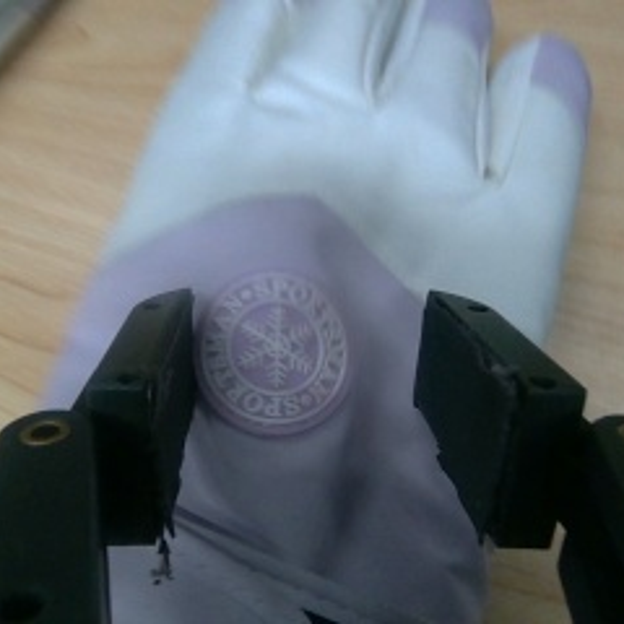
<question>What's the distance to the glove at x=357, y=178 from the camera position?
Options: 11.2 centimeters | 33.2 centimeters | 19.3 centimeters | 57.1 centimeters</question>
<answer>11.2 centimeters</answer>
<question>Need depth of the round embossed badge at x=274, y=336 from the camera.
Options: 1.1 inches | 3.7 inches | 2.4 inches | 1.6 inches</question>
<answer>3.7 inches</answer>
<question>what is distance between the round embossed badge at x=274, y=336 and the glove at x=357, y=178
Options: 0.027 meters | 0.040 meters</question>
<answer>0.040 meters</answer>
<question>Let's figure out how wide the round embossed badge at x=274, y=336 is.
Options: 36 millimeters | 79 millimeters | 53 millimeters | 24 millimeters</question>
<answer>24 millimeters</answer>
